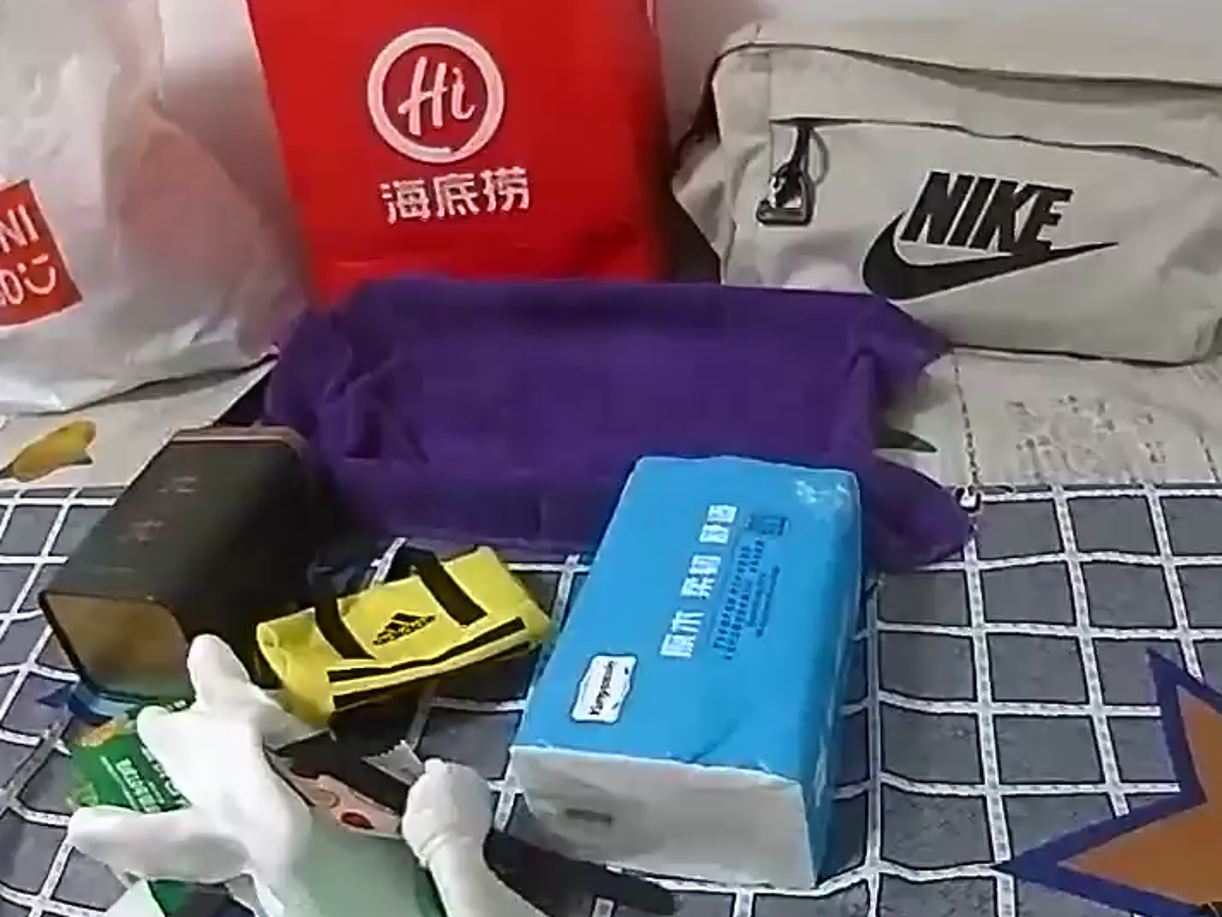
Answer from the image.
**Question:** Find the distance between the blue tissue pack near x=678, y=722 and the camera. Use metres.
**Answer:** 0.305 metres.

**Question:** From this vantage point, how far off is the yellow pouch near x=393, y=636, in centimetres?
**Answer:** 39.9 centimetres.

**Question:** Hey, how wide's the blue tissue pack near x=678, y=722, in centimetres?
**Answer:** 9.2 centimetres.

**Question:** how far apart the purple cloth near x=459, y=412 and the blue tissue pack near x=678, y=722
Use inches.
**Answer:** 12.4 inches.

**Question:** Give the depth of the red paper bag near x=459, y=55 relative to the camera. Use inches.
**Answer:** 21.2 inches.

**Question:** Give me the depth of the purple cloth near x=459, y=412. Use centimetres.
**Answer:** 55.8 centimetres.

